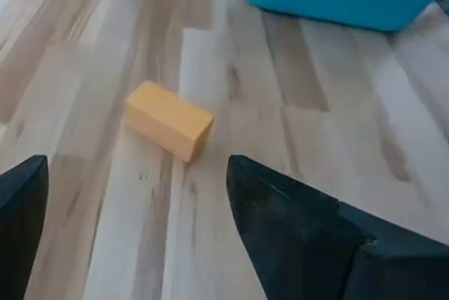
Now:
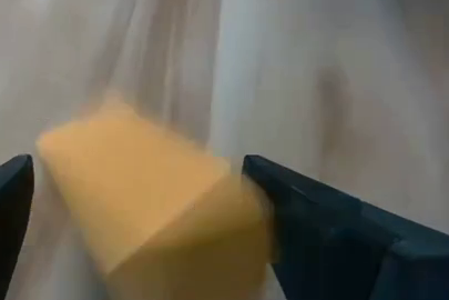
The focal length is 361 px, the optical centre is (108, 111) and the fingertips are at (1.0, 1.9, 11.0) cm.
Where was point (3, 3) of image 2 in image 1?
[72, 43]
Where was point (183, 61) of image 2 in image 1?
[164, 67]
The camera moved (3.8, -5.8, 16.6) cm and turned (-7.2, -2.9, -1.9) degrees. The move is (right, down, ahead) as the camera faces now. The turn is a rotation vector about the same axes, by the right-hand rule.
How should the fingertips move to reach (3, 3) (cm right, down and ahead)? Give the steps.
Match in image 1: (72, 43)
Lens distortion: small
With the camera's turn undone = (72, 43) rotated by (7.2, 2.9, 1.9) degrees = (93, -6)
Shift in x = 93 − 3 = 90 px
Pixels from centre = 93 − 108 = -15 px
Depth = (focal length × move right − pixels from centre × move ahead) / shift = (361 × 3.8 − (-15) × 16.6) / 90 = (1371.8 − (-249)) / 90 = 1620.8 / 90 = 18.0 cm
Right of the camera = (x − centre x) × depth / focal length = (3 − 108) × 18.0 / 361 = -5.2 cm
Down from the camera = (y − centre y) × depth / focal length = (3 − 111) × 18.0 / 361 = -5.4 cm
From the fingertips = (right, down, depth) − fingertips = (-5.2, -5.4, 18.0) − (1.0, 1.9, 11.0) = (-6.2, -7.3, 7.0) cm
Is that point where the fingertips would close? no
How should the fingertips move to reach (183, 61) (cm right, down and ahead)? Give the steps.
Match in image 1: (164, 67)
Lens distortion: small
With the camera's turn undone = (164, 67) rotated by (7.2, 2.9, 1.9) degrees = (187, 22)
Shift in y = 22 − 61 = -39 px
Pixels from centre = 22 − 111 = -89 px
Depth = (focal length × move down − pixels from centre × move ahead) / shift = (361 × (-5.8) − (-89) × 16.6) / (-39) = (-2093.8 − (-1477.4)) / (-39) = -616.4 / (-39) = 15.8 cm
Right of the camera = (x − centre x) × depth / focal length = (183 − 108) × 15.8 / 361 = 3.3 cm
Down from the camera = (y − centre y) × depth / focal length = (61 − 111) × 15.8 / 361 = -2.2 cm
From the fingertips = (right, down, depth) − fingertips = (3.3, -2.2, 15.8) − (1.0, 1.9, 11.0) = (2.3, -4.1, 4.8) cm
Is that point where the fingertips would close? no
